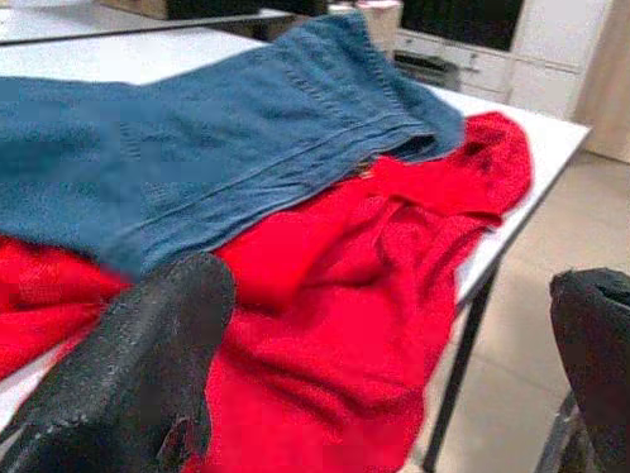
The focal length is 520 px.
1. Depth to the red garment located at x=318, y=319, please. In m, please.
0.24 meters
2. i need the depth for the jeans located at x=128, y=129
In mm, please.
312 millimeters
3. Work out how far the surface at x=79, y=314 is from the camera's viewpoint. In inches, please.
9 inches
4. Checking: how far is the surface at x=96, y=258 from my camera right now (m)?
0.24 meters
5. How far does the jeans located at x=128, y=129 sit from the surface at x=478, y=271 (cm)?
24 centimeters
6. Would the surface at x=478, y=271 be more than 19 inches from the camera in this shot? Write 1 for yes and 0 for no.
0
